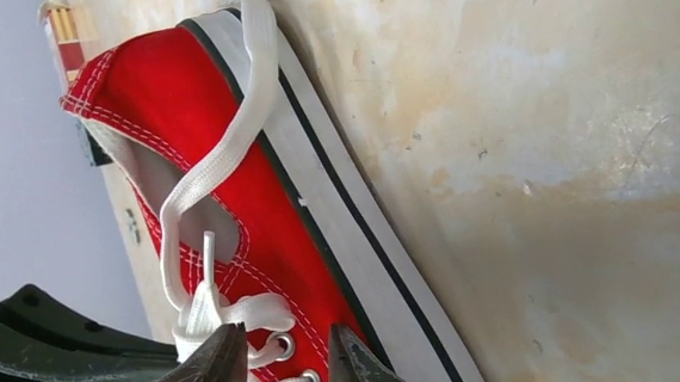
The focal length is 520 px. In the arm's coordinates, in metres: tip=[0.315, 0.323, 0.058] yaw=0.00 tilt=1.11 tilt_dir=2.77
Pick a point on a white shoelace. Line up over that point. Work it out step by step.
White shoelace: at (261, 310)
Going straight down, the gripper lands at: (315, 322)
Offset right in the picture: about -0.011 m
Offset up in the picture: about 0.000 m
Picture right, in the arm's axes = (cos(yaw), sin(yaw)) = (cos(0.00), sin(0.00)) = (1.000, 0.000)
Picture up, in the arm's axes = (-sin(yaw), cos(yaw)) = (0.000, 1.000)
Move = offset right * picture right + offset up * picture up = -0.011 * (1.000, 0.000) + 0.000 * (0.000, 1.000) = (-0.011, 0.000) m
Goal = tip + move = (0.315, 0.323) + (-0.011, 0.000) = (0.304, 0.323) m
Distance to move = sqrt((-0.011)^2 + 0.000^2) = 0.011 m
Lined up before the move (within 0.02 m)? 0.011 < 0.02, so yes
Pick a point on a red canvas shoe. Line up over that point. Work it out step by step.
Red canvas shoe: at (198, 105)
Going straight down, the gripper lands at: (315, 322)
Offset right in the picture: about -0.057 m
Offset up in the picture: about 0.051 m
Picture right, in the arm's axes = (cos(yaw), sin(yaw)) = (cos(0.00), sin(0.00)) = (1.000, 0.000)
Picture up, in the arm's axes = (-sin(yaw), cos(yaw)) = (0.000, 1.000)
Move = offset right * picture right + offset up * picture up = -0.057 * (1.000, 0.000) + 0.051 * (0.000, 1.000) = (-0.057, 0.051) m
Goal = tip + move = (0.315, 0.323) + (-0.057, 0.051) = (0.258, 0.374) m
Distance to move = sqrt((-0.057)^2 + 0.051^2) = 0.076 m
Lined up before the move (within 0.02 m)? 0.076 >= 0.02, so no
